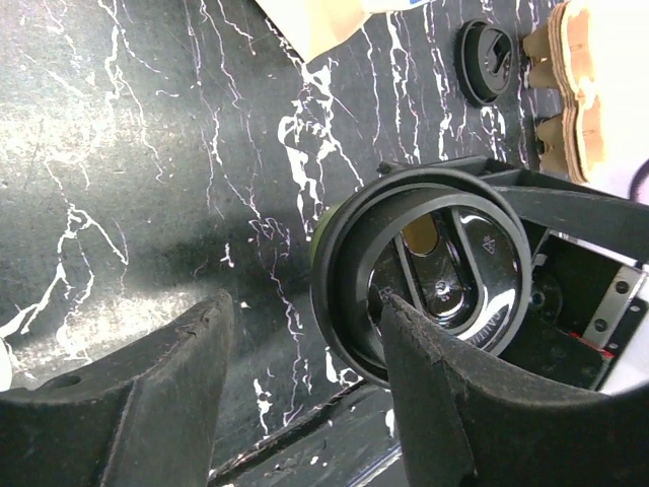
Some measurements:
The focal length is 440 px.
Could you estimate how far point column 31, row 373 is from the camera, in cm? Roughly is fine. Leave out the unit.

21

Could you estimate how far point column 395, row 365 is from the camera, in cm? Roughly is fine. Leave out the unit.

12

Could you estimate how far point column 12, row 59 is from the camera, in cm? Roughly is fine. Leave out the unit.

20

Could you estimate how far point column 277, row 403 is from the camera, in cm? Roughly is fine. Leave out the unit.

31

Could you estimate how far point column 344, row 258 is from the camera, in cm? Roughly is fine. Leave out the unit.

16

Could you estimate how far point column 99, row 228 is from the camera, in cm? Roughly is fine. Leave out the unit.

23

